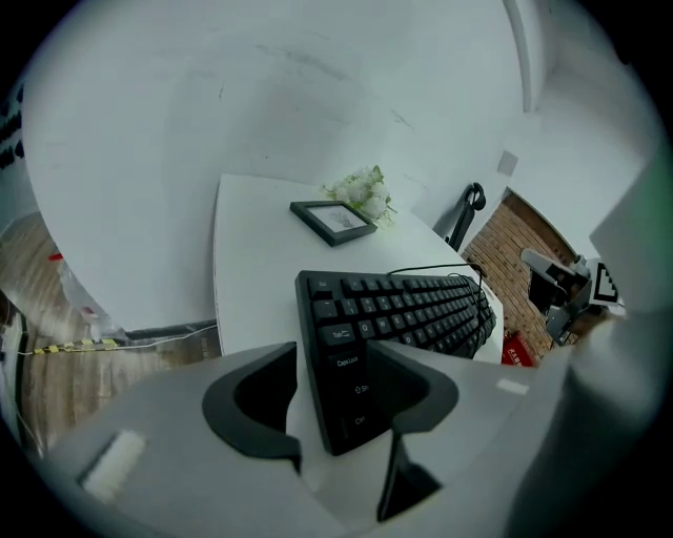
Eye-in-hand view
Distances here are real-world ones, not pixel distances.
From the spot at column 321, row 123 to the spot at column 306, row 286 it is 39.9 cm.
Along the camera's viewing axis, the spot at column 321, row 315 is 10.1 cm out.
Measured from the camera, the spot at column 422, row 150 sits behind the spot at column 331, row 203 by 16.1 cm.
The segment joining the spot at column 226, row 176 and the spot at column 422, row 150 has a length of 65.8 cm.
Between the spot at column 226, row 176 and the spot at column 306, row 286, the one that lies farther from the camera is the spot at column 226, row 176.
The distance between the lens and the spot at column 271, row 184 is 32.0 cm.
